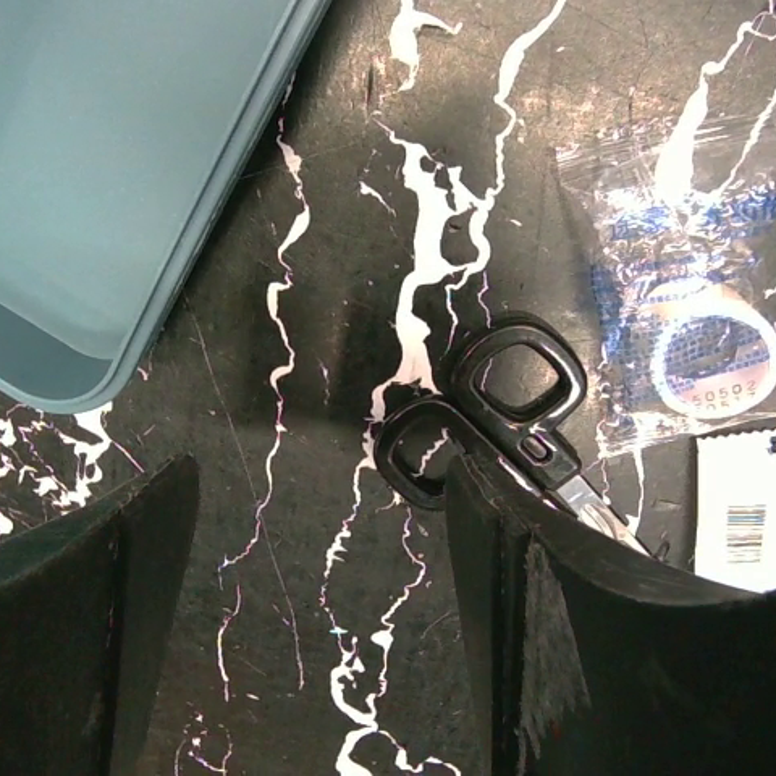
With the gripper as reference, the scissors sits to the right.
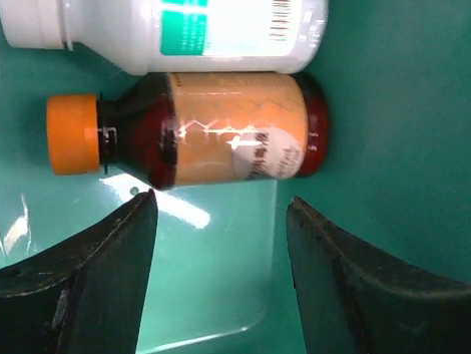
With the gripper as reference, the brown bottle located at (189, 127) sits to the left.
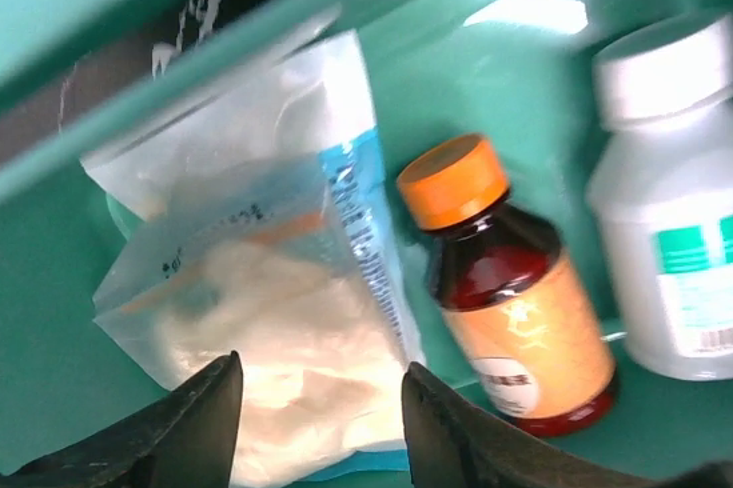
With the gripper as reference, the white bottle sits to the right.
